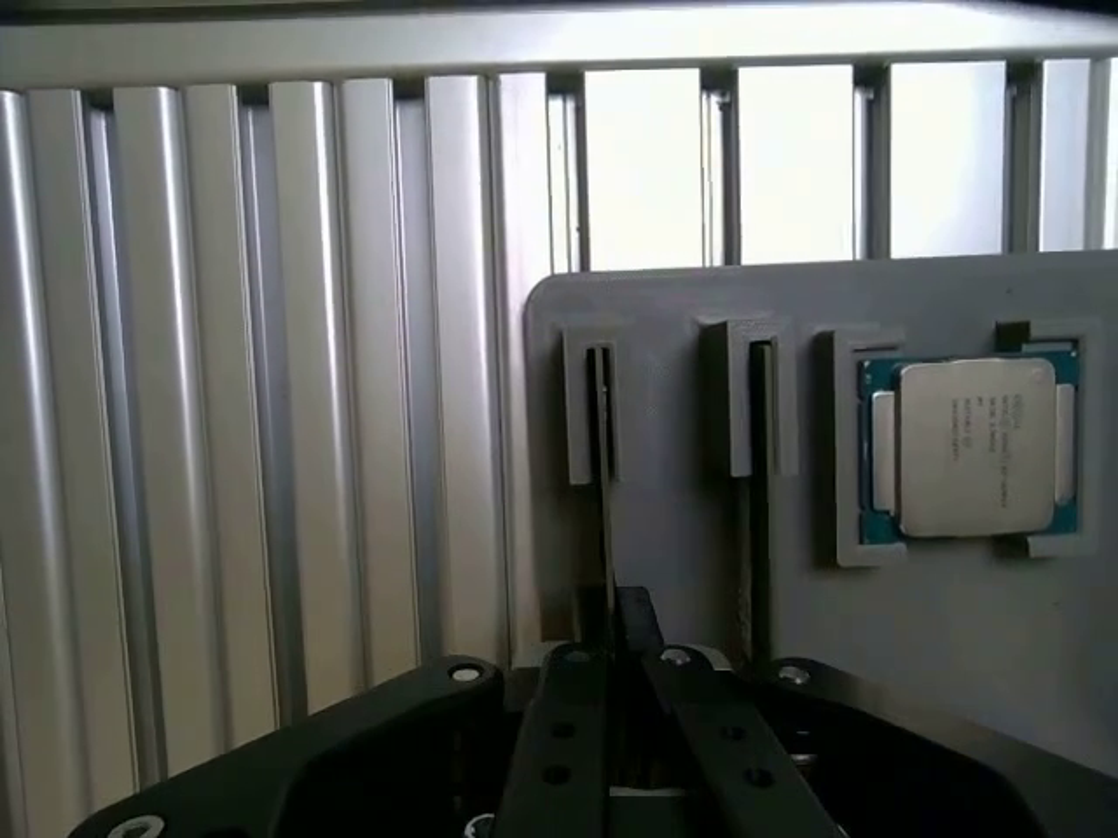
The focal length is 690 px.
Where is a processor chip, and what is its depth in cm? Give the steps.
Location: (975, 419)
Edges: (976, 360), (976, 535)
Span in the image = 535 - 360 = 175 px
Actual span ≈ 4.1 cm
Distance = focal length × actual span / span in the image = 690 × 4.1 / 175 = 16.2 cm
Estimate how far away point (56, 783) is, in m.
0.19
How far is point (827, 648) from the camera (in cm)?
17.7
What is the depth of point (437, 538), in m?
0.18
